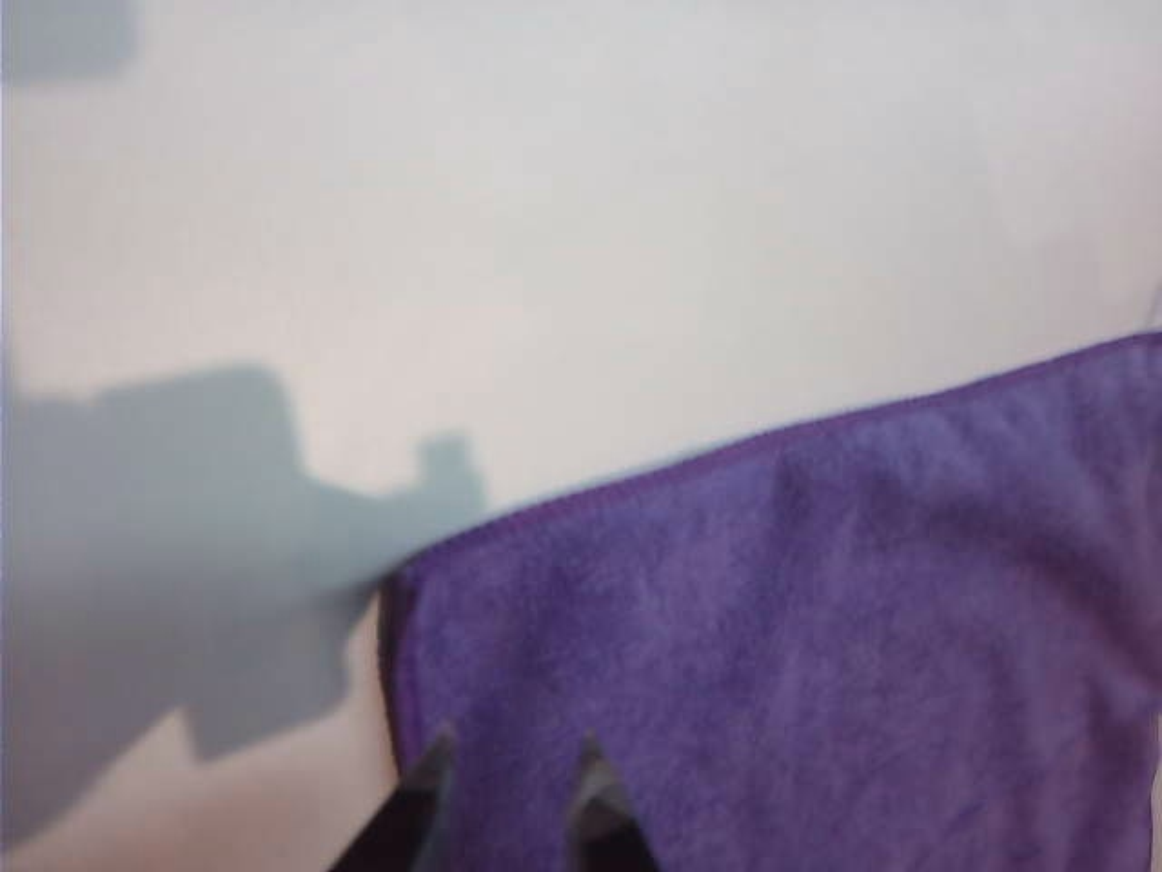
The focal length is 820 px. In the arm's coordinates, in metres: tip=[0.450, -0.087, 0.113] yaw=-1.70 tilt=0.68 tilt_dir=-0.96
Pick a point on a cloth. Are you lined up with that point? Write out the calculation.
Cloth: pixel (817, 618)
Going straight down, the gripper lands at: (359, 616)
Gap right in the picture ≈ 0.113 m
Gap up in the picture ≈ -0.014 m
Picture right, in the arm's axes = (cos(yaw), sin(yaw)) = (cos(-1.70), sin(-1.70)) = (-0.129, -0.992)
Picture up, in the arm's axes = (-sin(yaw), cos(yaw)) = (0.992, -0.129)
Move = gap right · picture right + gap up · picture up = 0.113 · (-0.129, -0.992) + (-0.014) · (0.992, -0.129) = (-0.028, -0.110) m
New position = tip + move = (0.450, -0.087) + (-0.028, -0.110) = (0.422, -0.197) m
Distance to move = √((-0.028)² + (-0.110)²) = 0.114 m
Lined up (within 0.02 m)? 0.114 ≥ 0.02, so no
